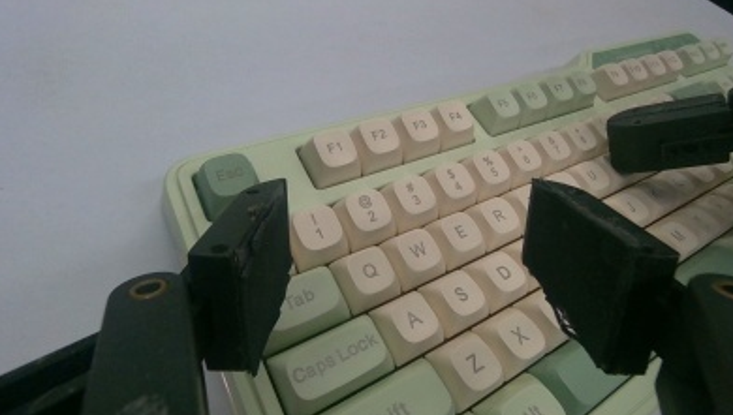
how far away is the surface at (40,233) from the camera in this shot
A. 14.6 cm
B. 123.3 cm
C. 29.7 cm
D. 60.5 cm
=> A
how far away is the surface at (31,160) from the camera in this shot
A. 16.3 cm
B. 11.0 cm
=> A
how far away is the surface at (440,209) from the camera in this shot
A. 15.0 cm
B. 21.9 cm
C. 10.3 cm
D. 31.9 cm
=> A
